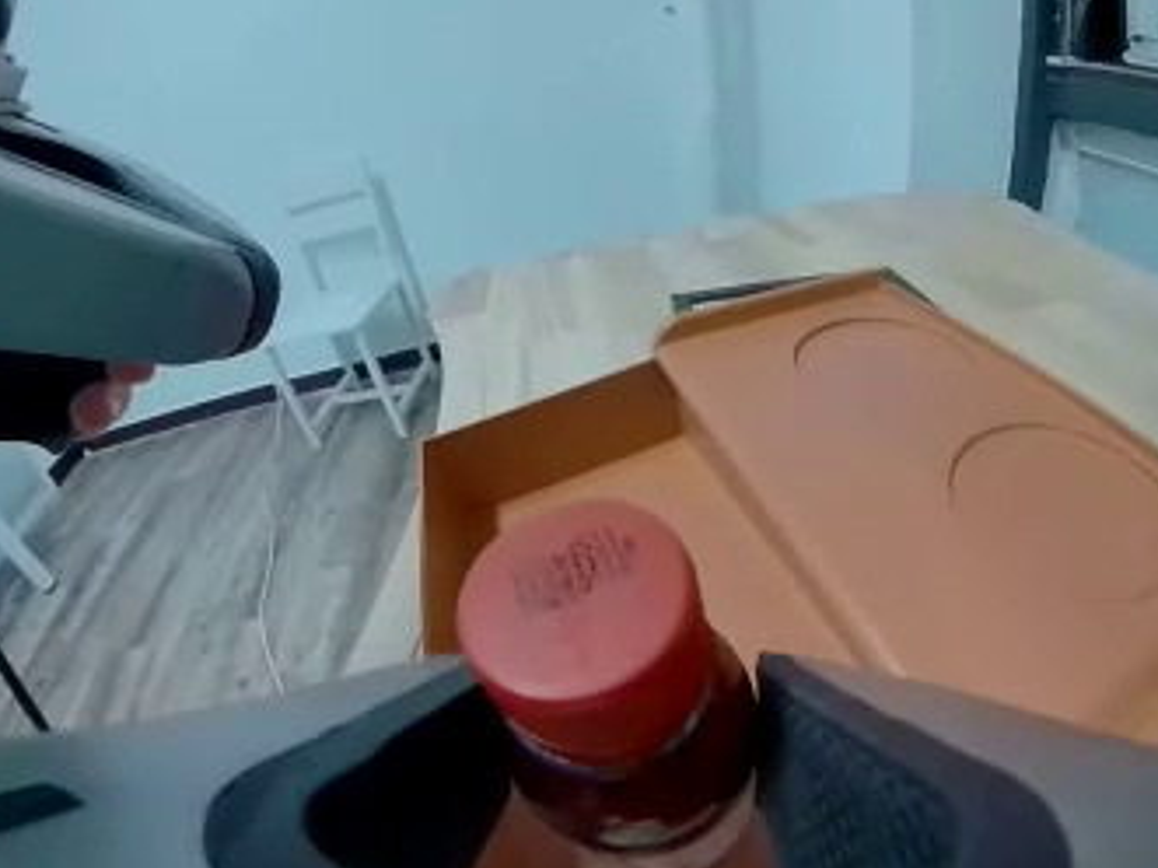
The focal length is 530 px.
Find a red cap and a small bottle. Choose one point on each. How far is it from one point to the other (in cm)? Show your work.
Red cap: pixel (582, 628), depth ≈ 7.1 cm
Small bottle: pixel (631, 712), depth ≈ 6.7 cm
Offset across the image ≈ 1.3 cm
Depth offset = 7.1 − 6.7 = 0.4 cm
Distance = √(offset across the image² + depth offset²) = √(1.3² + 0.4²) = 1.4 cm
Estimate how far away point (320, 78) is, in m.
1.431
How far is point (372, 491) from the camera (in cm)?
148.1
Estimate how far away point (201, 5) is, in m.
1.195
